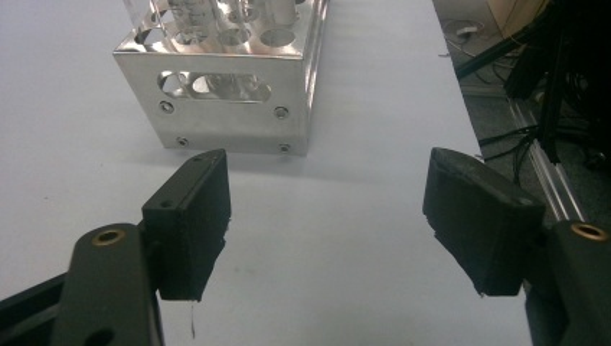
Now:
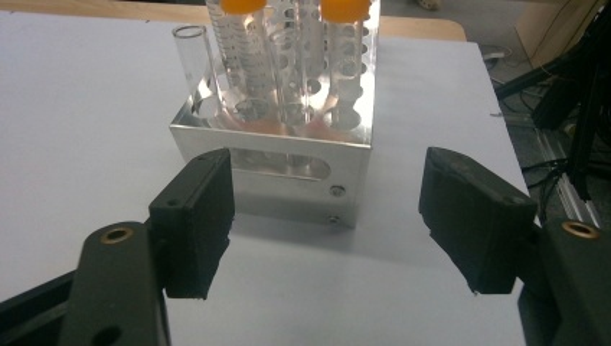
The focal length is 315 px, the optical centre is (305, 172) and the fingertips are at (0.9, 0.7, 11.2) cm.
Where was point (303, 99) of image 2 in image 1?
[241, 24]
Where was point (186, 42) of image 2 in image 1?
out of view
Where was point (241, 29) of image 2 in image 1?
out of view
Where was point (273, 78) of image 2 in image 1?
[212, 7]
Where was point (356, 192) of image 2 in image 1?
[299, 112]
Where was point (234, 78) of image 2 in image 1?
[178, 11]
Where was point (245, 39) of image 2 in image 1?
out of view
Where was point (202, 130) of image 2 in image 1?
[145, 54]
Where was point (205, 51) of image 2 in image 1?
out of view
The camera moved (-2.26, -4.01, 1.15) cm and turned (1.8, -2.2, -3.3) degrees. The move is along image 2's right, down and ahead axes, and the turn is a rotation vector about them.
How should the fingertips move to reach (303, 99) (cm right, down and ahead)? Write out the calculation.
Same point in image 1: (241, 24)
Lens distortion: small
With the camera's turn undone = (241, 24) rotated by (-1.8, 2.2, 3.3) degrees = (262, 34)
Shift in y = 34 − 99 = -65 px
Pixels from centre = 34 − 172 = -138 px
Depth = (focal length × move down − pixels from centre × move ahead) ÷ shift = (315 × (-4.01) − (-138) × 1.15) ÷ (-65) = (-1263.15 − (-158.7)) ÷ (-65) = -1104.45 ÷ (-65) = 17.0 cm
Right of the camera = (x − centre x) × depth ÷ focal length = (303 − 305) × 17.0 ÷ 315 = -0.1 cm
Down from the camera = (y − centre y) × depth ÷ focal length = (99 − 172) × 17.0 ÷ 315 = -3.9 cm
From the fingertips = (right, down, depth) − fingertips = (-0.1, -3.9, 17.0) − (0.9, 0.7, 11.2) = (-1.0, -4.6, 5.8) cm
Between the fingers? no
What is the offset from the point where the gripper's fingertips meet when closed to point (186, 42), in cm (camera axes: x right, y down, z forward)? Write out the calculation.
Same point in image 1: out of view, so can't triangulate
Depth ≈ 13.9 cm
Right of the camera = (x − centre x) × depth ÷ focal length = (186 − 305) × 13.9 ÷ 315 = -5.3 cm
Down from the camera = (y − centre y) × depth ÷ focal length = (42 − 172) × 13.9 ÷ 315 = -5.7 cm
From the fingertips = (right, down, depth) − fingertips = (-5.3, -5.7, 13.9) − (0.9, 0.7, 11.2) = (-6.2, -6.4, 2.7) cm
Between the fingers? no
